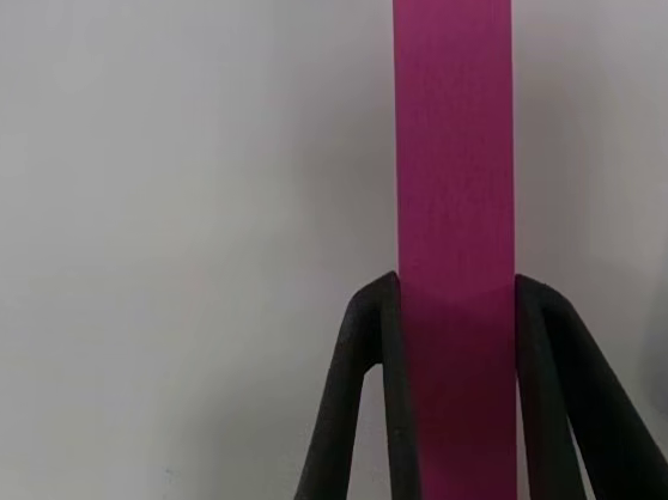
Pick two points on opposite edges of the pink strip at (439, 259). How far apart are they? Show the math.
Real size ~ 1.7 cm
Endpoints: (397, 260), (513, 258)
Size in the image = sqrt((513 - 397)**2 + (260 - 258)**2) = 116 px
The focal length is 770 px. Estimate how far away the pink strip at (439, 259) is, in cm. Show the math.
Distance from the camera = focal length * real size / size in the image = 770 * 1.7 / 116 = 11.3 cm
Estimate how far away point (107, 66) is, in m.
0.16
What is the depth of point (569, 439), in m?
0.09
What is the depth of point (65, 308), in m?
0.15
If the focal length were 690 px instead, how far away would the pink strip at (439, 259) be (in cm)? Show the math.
Distance from the camera = focal length * real size / size in the image = 690 * 1.7 / 116 = 10.1 cm
